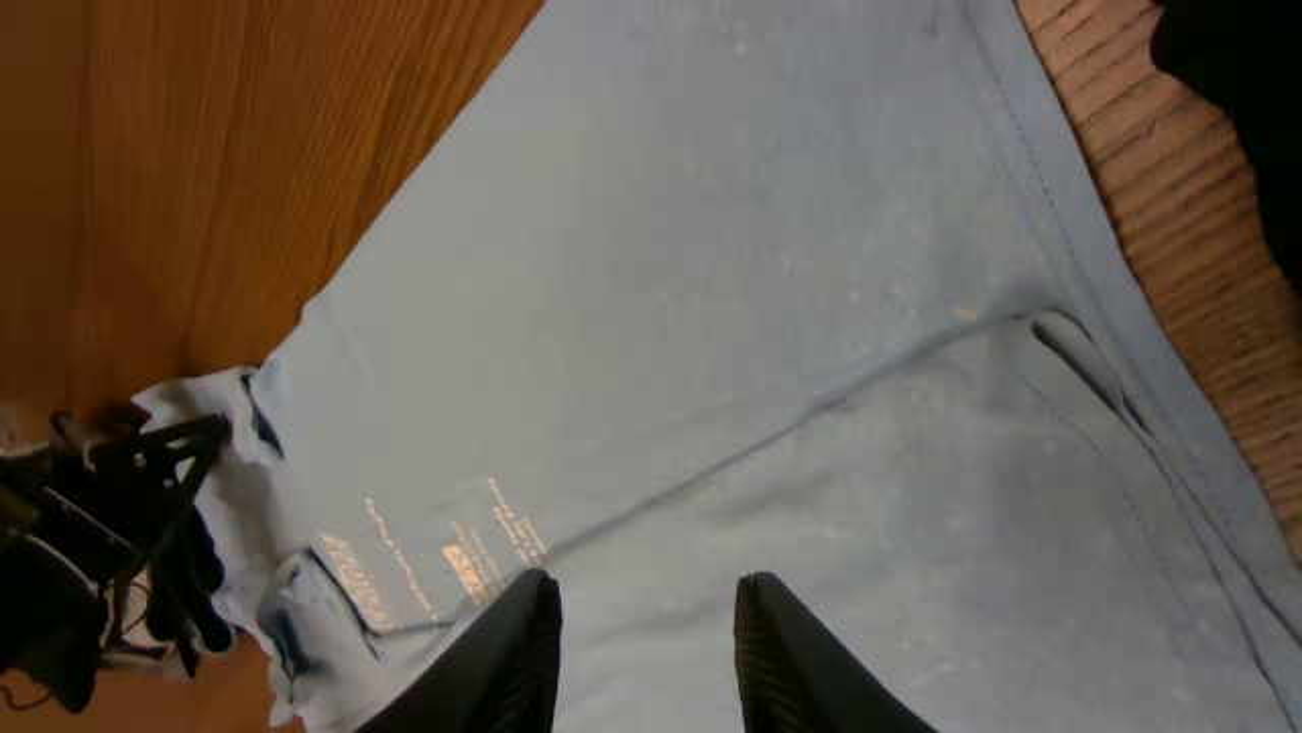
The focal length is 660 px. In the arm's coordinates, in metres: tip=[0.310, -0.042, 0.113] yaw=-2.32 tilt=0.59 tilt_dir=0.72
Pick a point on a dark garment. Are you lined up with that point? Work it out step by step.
Dark garment: at (1223, 39)
Where the gripper would land: (882, 357)
Error right in the image ≈ 0.054 m
Error up in the image ≈ 0.078 m
Image right, in the arm's axes = (cos(yaw), sin(yaw)) = (cos(-2.32), sin(-2.32)) = (-0.681, -0.732)
Image up, in the arm's axes = (-sin(yaw), cos(yaw)) = (0.732, -0.681)
Move = error right × image right + error up × image up = 0.054 × (-0.681, -0.732) + 0.078 × (0.732, -0.681) = (0.020, -0.093) m
New position = tip + move = (0.310, -0.042) + (0.020, -0.093) = (0.330, -0.135) m
Length of the move = √(0.020² + (-0.093)²) = 0.095 m
Lined up (within 0.02 m)? 0.095 ≥ 0.02, so no
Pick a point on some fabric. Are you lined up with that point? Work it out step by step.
Fabric: at (725, 334)
Where the gripper would land: (882, 357)
Error right in the image ≈ -0.051 m
Error up in the image ≈ -0.004 m
Image right, in the arm's axes = (cos(yaw), sin(yaw)) = (cos(-2.32), sin(-2.32)) = (-0.681, -0.732)
Image up, in the arm's axes = (-sin(yaw), cos(yaw)) = (0.732, -0.681)
Move = error right × image right + error up × image up = -0.051 × (-0.681, -0.732) + (-0.004) × (0.732, -0.681) = (0.032, 0.040) m
New position = tip + move = (0.310, -0.042) + (0.032, 0.040) = (0.342, -0.002) m
Length of the move = √(0.032² + 0.040²) = 0.051 m
Lined up (within 0.02 m)? 0.051 ≥ 0.02, so no
